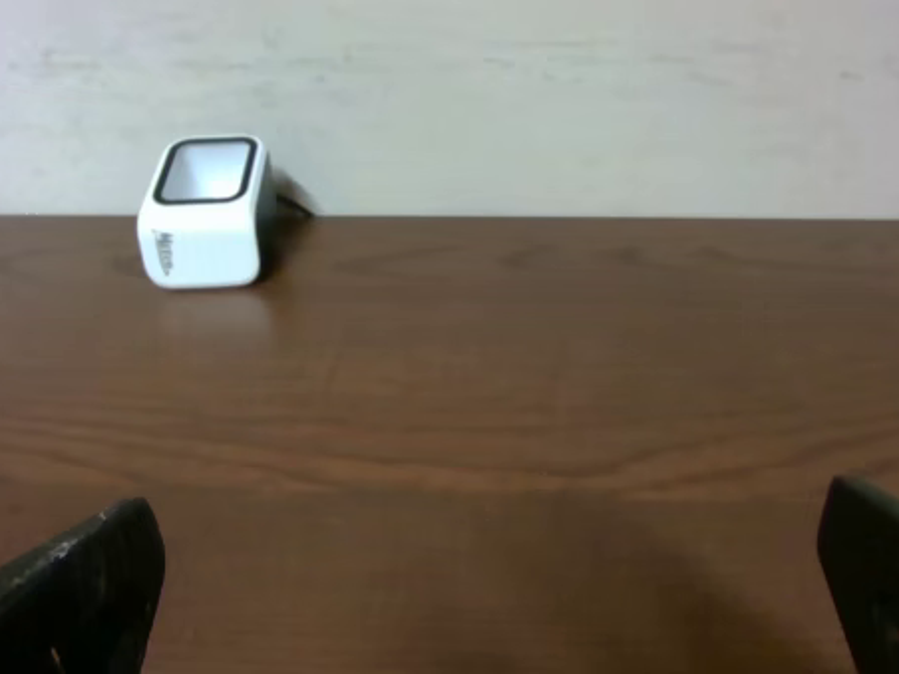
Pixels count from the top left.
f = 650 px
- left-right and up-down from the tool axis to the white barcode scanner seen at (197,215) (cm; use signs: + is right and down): (-20.4, 5.7)
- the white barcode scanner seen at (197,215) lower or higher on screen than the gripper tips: higher
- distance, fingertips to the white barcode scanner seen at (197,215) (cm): 43.4
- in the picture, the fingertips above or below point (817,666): above
